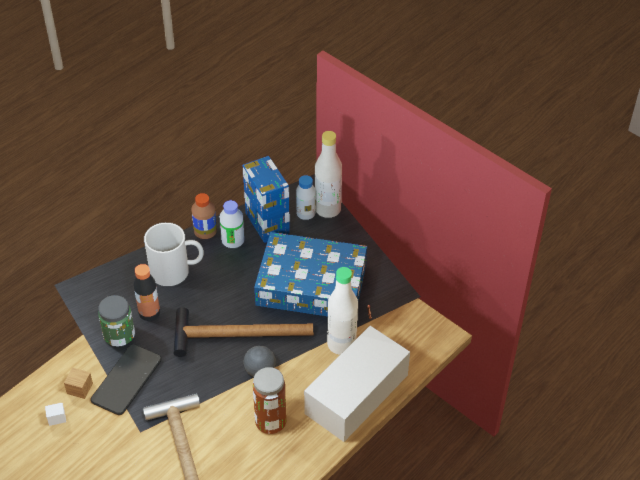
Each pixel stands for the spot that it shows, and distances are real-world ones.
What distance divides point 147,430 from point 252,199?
0.581m

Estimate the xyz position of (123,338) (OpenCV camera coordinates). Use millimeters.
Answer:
(-407, 204, 2468)

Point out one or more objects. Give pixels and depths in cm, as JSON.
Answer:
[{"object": "jar", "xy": [116, 320], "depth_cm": 242.2}, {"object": "hammer", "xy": [229, 331], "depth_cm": 248.8}]

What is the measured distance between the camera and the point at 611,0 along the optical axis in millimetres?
4234

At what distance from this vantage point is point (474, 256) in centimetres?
265.6

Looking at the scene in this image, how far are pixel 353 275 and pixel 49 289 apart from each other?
1.173 meters

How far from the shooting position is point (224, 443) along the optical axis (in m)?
2.336

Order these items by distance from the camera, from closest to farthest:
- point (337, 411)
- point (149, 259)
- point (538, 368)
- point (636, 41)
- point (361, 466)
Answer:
1. point (337, 411)
2. point (149, 259)
3. point (361, 466)
4. point (538, 368)
5. point (636, 41)

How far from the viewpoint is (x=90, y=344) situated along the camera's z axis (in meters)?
2.492

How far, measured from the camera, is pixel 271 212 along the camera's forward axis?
2615 millimetres

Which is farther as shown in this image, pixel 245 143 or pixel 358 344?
pixel 245 143

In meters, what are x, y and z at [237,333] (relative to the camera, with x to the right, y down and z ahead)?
(-0.173, 0.196, 2.489)

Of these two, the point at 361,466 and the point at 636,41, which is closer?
the point at 361,466

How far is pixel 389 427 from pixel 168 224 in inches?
34.49

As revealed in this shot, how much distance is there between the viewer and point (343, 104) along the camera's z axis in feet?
8.784

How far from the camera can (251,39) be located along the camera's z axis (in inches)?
160.76

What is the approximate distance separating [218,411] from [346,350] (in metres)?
0.284

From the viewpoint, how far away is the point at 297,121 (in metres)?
3.815
